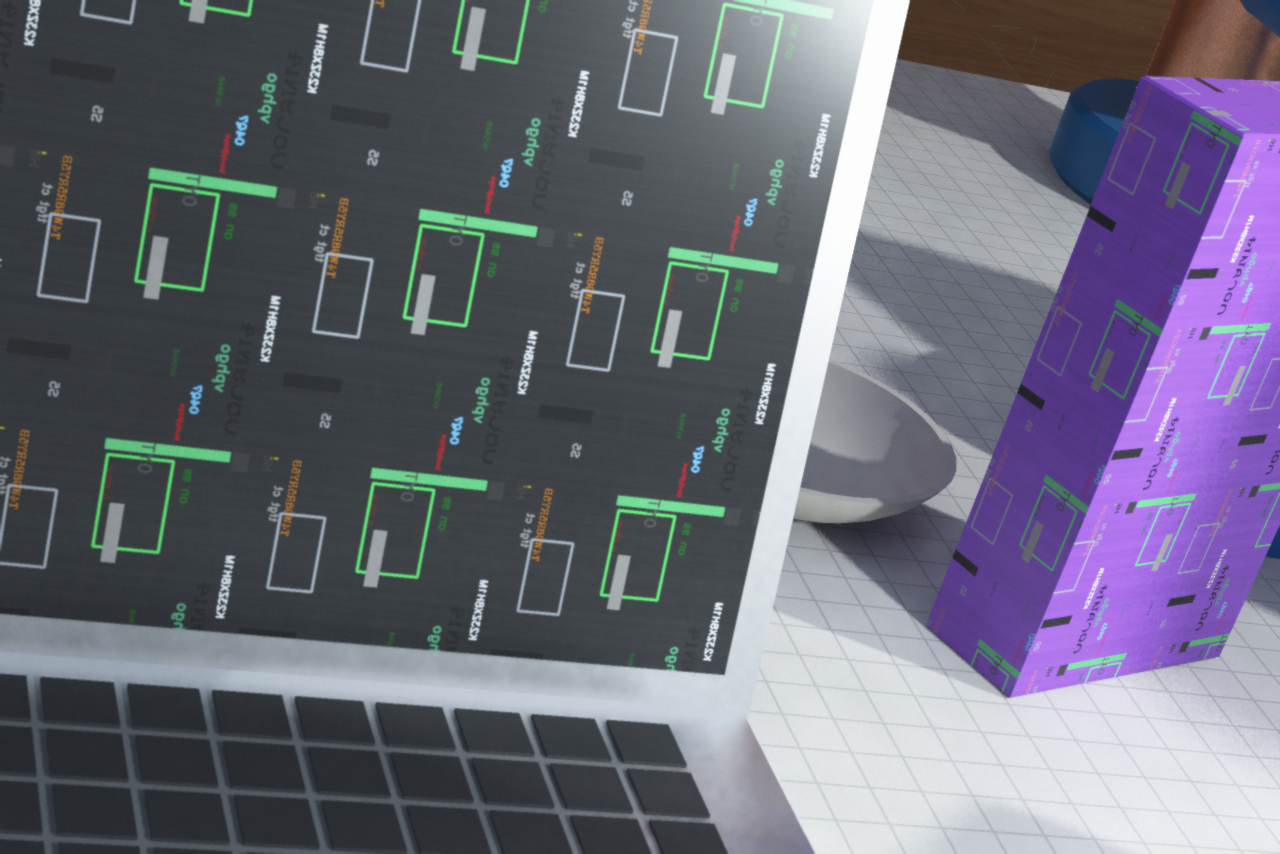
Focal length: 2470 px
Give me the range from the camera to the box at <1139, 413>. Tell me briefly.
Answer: The depth is 64.1 centimeters.
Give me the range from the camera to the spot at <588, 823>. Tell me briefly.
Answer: The depth is 54.8 centimeters.
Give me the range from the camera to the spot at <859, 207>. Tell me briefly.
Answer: The depth is 58.4 centimeters.
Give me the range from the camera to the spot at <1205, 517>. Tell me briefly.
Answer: The depth is 68.8 centimeters.
